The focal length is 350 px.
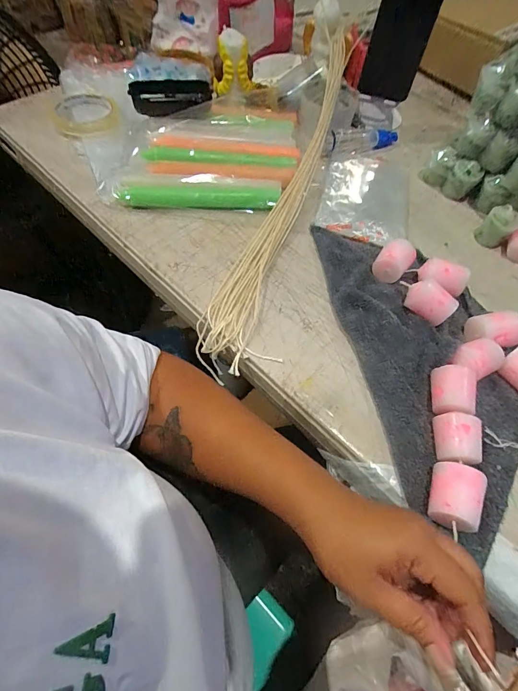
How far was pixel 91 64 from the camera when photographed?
1.971 ft

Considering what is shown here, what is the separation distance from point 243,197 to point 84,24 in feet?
7.768

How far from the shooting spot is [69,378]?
212 millimetres

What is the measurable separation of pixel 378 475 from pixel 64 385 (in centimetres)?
26.0

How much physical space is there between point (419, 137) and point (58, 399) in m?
0.643

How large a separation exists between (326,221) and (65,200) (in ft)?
1.144

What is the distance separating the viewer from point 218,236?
0.434 metres

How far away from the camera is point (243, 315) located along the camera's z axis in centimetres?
37.8

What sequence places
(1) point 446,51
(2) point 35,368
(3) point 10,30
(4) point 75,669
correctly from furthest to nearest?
(1) point 446,51 > (3) point 10,30 > (2) point 35,368 > (4) point 75,669

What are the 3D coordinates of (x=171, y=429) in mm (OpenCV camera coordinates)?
(-73, 70, 294)

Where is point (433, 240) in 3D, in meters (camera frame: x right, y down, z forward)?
(0.228, -0.137, 0.461)

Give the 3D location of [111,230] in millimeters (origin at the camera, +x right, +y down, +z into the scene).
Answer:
(-179, -140, 431)

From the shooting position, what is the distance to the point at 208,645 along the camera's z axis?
0.187m

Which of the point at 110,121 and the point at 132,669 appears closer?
the point at 132,669

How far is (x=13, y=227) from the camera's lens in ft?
2.653

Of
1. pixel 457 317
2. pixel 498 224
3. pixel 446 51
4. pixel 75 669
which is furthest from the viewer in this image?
pixel 446 51

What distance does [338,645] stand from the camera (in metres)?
0.326

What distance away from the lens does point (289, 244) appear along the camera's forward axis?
0.439m

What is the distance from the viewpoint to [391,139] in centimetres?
55.8

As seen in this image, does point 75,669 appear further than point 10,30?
No

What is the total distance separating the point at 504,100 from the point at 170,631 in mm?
593

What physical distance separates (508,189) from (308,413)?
0.386m

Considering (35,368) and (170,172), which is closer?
(35,368)
